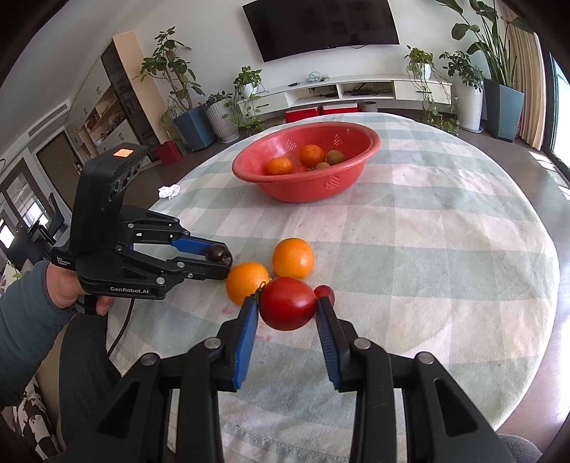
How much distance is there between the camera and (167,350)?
0.17 meters

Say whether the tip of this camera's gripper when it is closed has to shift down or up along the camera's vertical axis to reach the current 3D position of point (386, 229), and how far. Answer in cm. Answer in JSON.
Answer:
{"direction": "up", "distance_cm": 5.5}

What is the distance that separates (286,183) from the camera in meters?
0.22

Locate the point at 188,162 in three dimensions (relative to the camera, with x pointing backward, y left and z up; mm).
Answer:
(-2216, 1123, 979)

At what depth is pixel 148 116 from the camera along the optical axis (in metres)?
2.16

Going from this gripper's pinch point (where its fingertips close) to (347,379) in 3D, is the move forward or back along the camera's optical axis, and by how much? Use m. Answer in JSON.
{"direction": "back", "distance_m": 0.064}

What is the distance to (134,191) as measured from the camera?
7.773 feet

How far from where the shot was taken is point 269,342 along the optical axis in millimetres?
161

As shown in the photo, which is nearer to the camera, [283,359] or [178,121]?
[283,359]

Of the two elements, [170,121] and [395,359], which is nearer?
[395,359]

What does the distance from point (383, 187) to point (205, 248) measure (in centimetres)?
22.3

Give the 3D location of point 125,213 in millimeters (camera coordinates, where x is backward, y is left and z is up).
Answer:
(-189, 173, 37)

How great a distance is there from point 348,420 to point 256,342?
0.09 metres

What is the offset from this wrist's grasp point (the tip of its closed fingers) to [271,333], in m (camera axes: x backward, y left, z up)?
(-0.037, 0.012, -0.032)

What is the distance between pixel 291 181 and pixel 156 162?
3544 millimetres

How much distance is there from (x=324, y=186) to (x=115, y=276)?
217mm

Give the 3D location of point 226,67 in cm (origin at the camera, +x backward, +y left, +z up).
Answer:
(-172.2, 65.6, 198.1)

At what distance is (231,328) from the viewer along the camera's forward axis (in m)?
0.09

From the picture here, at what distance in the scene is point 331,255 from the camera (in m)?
0.20

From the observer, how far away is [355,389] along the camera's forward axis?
66mm

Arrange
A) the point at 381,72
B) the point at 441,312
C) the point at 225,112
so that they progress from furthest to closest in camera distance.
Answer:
the point at 225,112
the point at 381,72
the point at 441,312

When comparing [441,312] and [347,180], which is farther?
[347,180]

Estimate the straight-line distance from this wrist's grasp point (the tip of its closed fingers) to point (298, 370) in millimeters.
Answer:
53

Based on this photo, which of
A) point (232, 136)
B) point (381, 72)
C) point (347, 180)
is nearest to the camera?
point (347, 180)

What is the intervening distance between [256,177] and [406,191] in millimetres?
178

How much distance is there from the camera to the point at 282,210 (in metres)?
0.27

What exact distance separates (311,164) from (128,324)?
1.089ft
